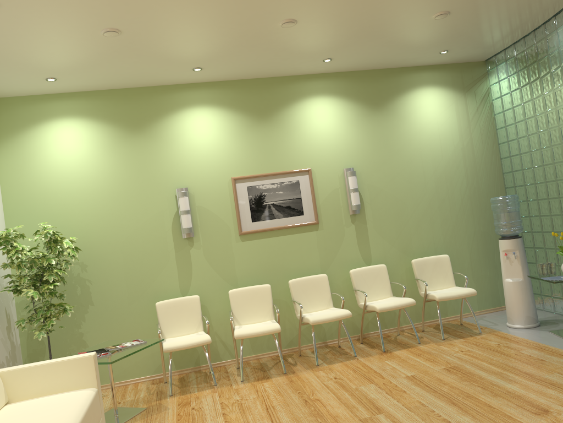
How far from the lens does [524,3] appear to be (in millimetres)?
4771

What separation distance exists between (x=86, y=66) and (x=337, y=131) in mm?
2982

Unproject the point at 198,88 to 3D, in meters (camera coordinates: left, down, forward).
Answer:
(0.99, -1.46, 5.82)

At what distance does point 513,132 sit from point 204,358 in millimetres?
4774

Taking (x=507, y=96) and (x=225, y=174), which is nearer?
(x=225, y=174)

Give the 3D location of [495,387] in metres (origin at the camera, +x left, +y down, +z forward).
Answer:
(-1.73, 1.42, 3.95)

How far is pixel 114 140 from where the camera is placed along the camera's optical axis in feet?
18.3

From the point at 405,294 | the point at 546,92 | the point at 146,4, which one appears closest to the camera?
the point at 146,4

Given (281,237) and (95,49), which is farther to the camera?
(281,237)

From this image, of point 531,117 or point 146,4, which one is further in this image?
point 531,117

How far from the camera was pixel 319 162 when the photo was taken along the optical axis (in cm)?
608

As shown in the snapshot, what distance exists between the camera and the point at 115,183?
5.57m

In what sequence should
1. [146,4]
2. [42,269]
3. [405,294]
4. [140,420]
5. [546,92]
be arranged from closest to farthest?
[146,4] → [140,420] → [42,269] → [546,92] → [405,294]

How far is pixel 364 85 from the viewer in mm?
6251

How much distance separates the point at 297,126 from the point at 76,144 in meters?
2.59

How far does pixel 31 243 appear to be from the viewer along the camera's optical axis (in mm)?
5352

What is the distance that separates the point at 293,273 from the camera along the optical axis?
5.93 m

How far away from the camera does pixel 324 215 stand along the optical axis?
19.9 feet

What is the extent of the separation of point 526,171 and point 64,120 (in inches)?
220

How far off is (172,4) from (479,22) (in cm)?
323

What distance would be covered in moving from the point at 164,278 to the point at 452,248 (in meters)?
3.68

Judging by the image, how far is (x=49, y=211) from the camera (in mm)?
5409

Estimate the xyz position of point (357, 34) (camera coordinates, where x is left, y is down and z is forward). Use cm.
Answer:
(-77, -180, 497)
